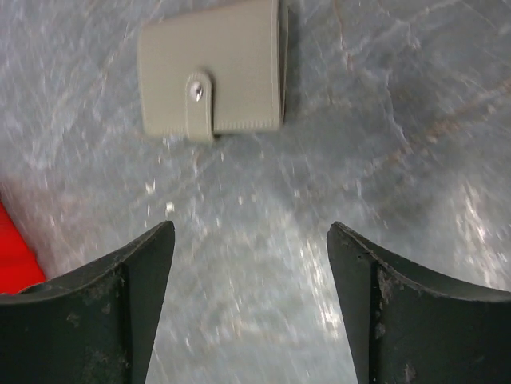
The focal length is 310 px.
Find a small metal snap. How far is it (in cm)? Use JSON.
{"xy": [196, 88], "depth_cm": 19.3}
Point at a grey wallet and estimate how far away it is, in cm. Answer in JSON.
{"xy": [211, 64], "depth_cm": 18.9}
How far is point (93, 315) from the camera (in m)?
0.075
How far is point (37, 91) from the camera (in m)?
0.304
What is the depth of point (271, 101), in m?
0.176
